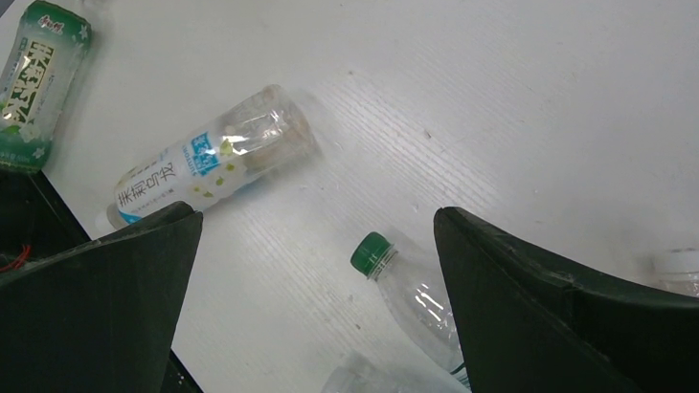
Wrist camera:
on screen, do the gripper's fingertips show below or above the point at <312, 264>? Above.
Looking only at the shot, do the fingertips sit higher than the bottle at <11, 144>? No.
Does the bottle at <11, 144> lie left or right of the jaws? Left.
